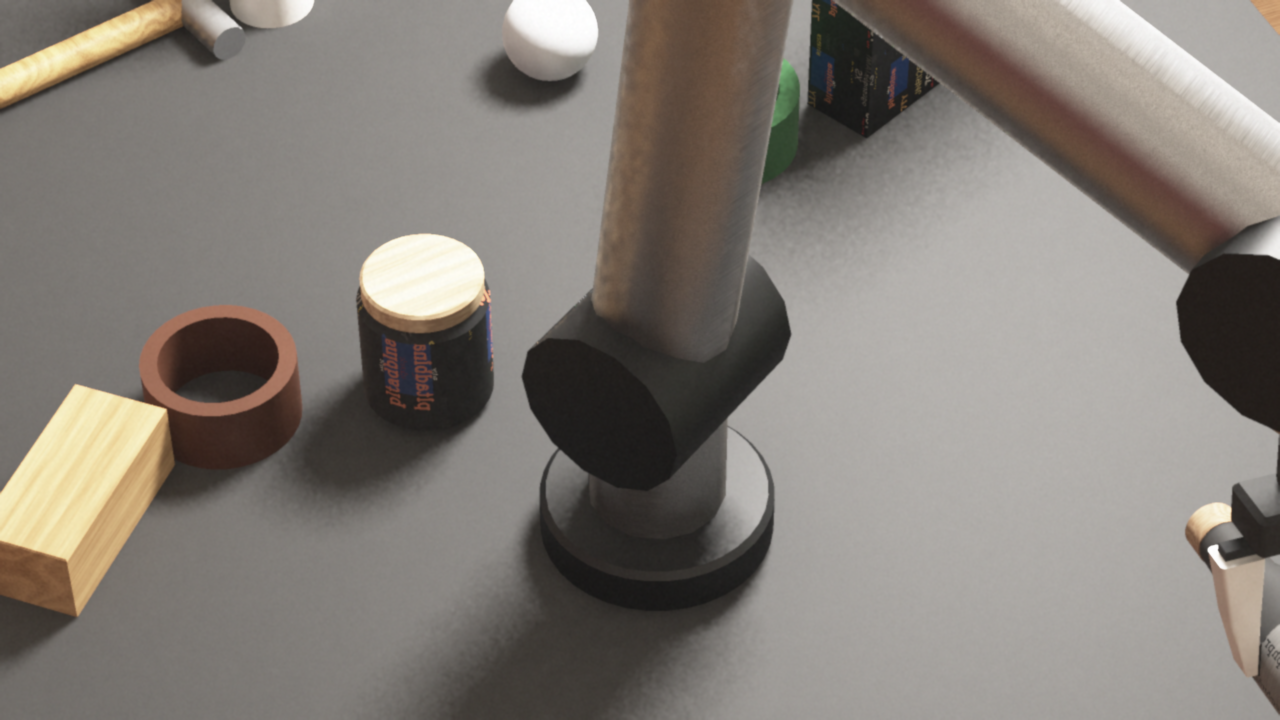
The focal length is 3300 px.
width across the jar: 0.08 metres
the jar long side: 0.12 metres
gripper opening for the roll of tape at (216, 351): 0.10 metres
